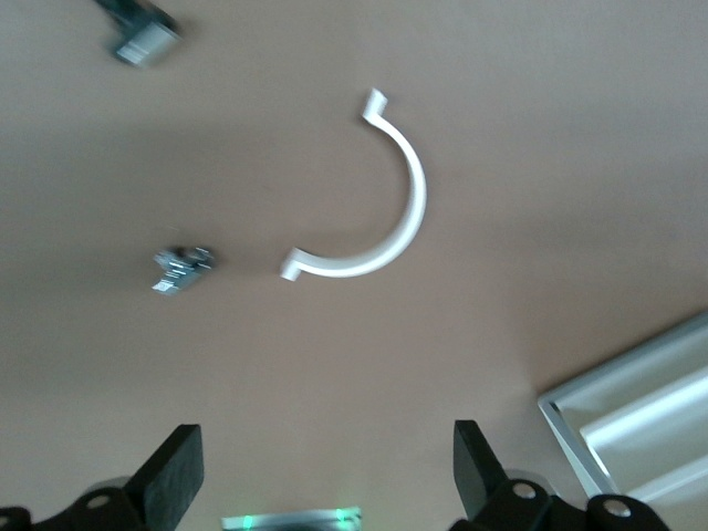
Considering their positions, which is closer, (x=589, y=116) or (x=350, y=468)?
(x=589, y=116)

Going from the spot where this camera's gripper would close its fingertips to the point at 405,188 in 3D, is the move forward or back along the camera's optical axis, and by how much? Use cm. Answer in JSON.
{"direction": "forward", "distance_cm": 25.5}

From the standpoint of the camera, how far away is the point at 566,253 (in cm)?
46.5

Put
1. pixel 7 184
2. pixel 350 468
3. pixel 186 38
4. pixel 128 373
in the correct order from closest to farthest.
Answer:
pixel 186 38, pixel 7 184, pixel 128 373, pixel 350 468

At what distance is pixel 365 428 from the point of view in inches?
21.60

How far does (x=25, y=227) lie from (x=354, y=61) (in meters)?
0.344

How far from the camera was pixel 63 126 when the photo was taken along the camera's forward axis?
370mm

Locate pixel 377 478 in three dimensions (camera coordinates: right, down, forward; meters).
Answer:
(0.028, 0.288, 0.590)

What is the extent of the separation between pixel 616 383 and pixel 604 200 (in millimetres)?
228

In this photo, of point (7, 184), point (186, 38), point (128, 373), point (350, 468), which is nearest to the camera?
point (186, 38)

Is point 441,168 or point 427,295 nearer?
point 441,168

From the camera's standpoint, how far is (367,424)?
0.545 metres

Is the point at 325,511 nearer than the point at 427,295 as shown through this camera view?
No

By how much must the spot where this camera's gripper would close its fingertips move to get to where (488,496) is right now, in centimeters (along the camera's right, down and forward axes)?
(4.5, -0.2, -5.1)

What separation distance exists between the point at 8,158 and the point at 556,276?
21.68 inches

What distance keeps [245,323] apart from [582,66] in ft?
1.362

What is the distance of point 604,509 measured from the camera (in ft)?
0.314

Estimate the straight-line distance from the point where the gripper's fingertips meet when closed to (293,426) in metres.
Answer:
0.401

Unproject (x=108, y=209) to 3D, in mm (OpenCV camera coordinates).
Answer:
(-235, -58, 403)

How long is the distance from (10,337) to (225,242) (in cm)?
25.7

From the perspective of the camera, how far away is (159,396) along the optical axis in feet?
1.637

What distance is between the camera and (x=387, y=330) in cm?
48.7

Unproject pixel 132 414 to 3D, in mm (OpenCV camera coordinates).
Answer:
(-268, 171, 506)

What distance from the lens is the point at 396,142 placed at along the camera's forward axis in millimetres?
400

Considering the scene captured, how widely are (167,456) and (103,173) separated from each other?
1.139ft

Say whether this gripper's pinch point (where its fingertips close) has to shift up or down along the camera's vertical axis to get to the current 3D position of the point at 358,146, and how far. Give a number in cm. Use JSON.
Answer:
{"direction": "up", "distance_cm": 17.7}

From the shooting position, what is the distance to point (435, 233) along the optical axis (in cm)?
44.2
